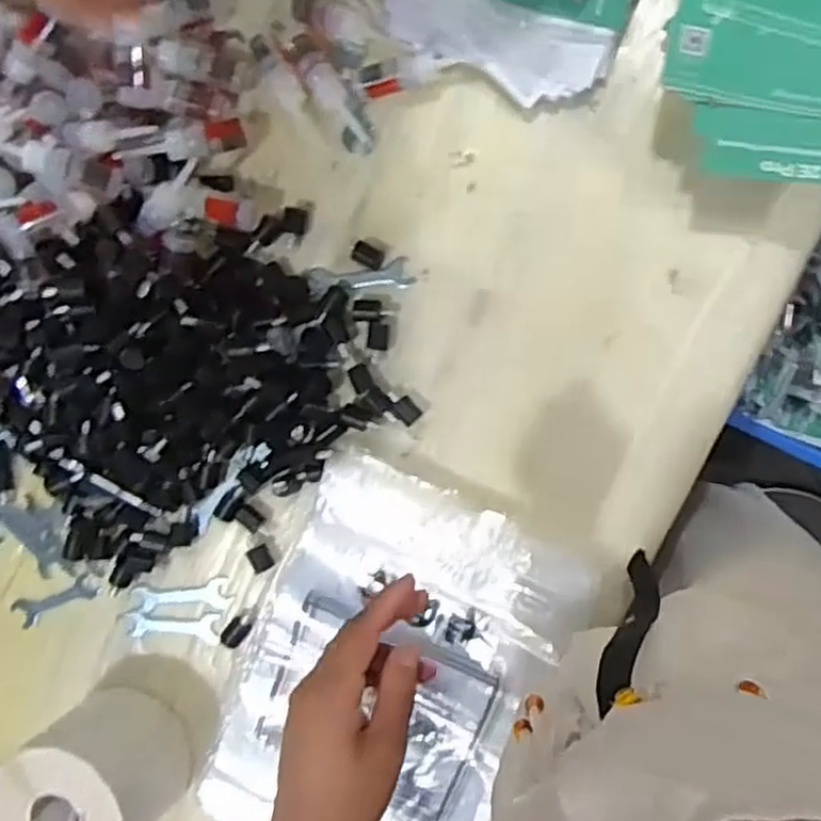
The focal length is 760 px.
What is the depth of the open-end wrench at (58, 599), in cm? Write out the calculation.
Edges: (21, 614), (98, 579)
Actual size parallel to the image plane ≈ 8.0 cm
Size in pixels = √((98 − 21)² + (614 − 579)²) = 85 px
Depth = focal length × actual size / size in pixels = 760 × 8.0 / 85 = 71.5 cm
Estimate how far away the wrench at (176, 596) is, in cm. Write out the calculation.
Edges: (132, 596), (229, 593)
Actual size parallel to the image plane ≈ 8.9 cm
Size in pixels = √((229 − 132)² + (596 − 593)²) = 97 px
Depth = focal length × actual size / size in pixels = 760 × 8.9 / 97 = 69.7 cm
